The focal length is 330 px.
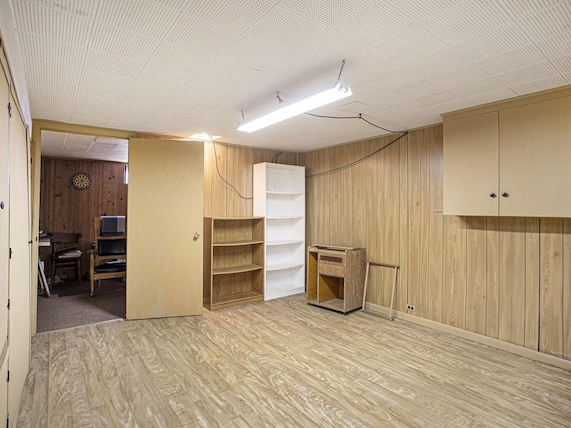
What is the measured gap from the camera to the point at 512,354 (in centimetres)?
319

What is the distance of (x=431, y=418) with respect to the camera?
87.3 inches

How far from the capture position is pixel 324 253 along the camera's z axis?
181 inches

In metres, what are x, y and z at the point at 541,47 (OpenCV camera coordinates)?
(1.59, -1.03, 2.03)

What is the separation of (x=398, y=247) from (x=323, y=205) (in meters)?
1.54

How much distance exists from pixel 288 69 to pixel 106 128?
2.85 m

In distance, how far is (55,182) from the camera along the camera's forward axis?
6.65 metres

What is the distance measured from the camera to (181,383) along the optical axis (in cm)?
267

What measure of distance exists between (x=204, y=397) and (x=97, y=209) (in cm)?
583

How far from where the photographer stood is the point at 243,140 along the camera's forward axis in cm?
481

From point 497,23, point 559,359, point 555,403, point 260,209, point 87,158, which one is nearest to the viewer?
point 497,23

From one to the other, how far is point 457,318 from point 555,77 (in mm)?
2518

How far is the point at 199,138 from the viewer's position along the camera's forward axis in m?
4.79

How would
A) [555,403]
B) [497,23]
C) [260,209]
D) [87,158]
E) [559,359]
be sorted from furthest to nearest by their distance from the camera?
[87,158] → [260,209] → [559,359] → [555,403] → [497,23]

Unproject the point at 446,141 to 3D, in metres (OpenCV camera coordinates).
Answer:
(1.67, -0.75, 3.42)

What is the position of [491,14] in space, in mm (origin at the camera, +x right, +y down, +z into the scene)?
(1081, -1047, 1725)

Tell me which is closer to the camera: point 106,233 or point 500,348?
point 500,348

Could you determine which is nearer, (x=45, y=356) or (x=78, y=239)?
(x=45, y=356)

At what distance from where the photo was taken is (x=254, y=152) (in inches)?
213

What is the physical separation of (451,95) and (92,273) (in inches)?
215

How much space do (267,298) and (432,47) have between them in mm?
3985

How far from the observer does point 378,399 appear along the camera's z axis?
2.44 metres

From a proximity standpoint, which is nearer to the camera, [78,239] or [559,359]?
[559,359]
